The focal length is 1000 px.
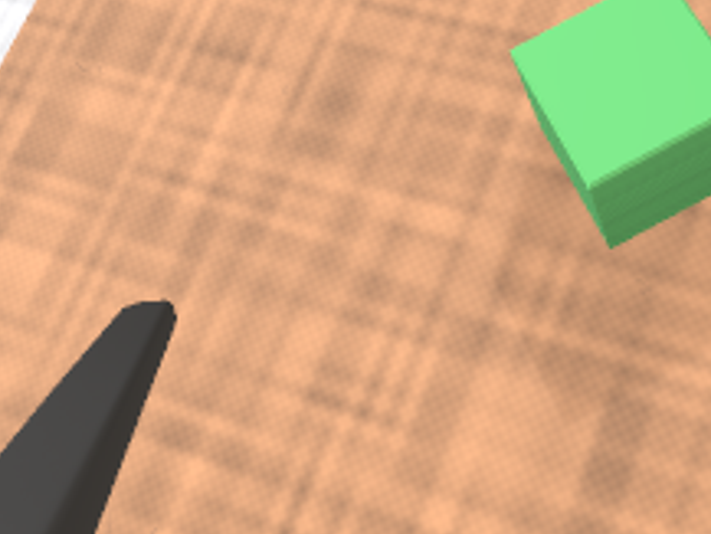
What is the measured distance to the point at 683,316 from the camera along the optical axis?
0.18 meters

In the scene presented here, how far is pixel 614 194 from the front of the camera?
166 mm

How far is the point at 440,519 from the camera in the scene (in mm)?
183

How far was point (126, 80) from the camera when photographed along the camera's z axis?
24.1cm

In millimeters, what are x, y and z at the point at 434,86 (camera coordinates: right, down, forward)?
(17, -38, 213)

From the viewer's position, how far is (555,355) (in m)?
0.18

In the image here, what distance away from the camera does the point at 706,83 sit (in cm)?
15.9

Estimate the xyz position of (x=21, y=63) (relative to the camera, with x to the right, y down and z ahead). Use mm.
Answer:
(-77, -48, 254)

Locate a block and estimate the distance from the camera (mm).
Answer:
(640, 106), 162 mm

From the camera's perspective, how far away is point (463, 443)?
7.32 inches

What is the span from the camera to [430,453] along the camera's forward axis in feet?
0.62
